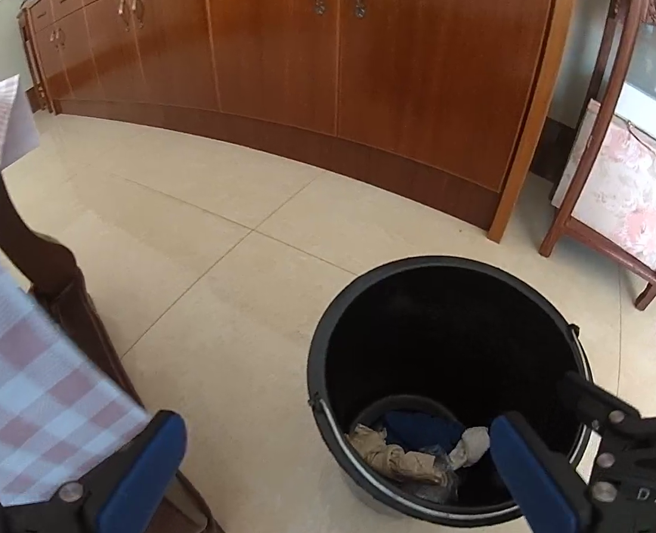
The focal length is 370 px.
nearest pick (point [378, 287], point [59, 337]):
point [59, 337]
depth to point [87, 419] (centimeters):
10.9
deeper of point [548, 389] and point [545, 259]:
point [545, 259]
